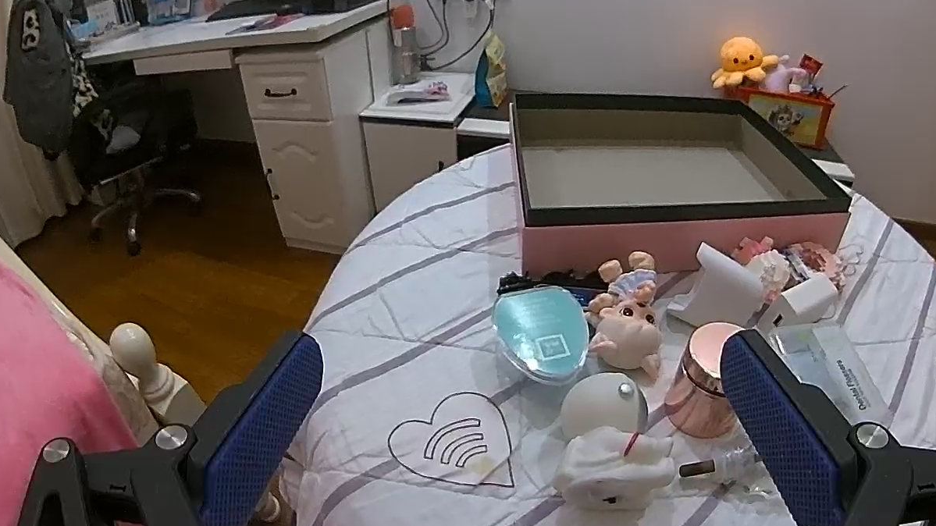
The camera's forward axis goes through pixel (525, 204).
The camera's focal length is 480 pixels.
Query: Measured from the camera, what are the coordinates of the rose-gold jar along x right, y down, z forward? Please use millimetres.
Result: (94, 111, 224)
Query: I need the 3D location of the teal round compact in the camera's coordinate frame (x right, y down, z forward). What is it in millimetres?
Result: (15, 76, 262)
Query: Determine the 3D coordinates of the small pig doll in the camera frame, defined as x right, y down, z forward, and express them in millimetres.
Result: (63, 84, 263)
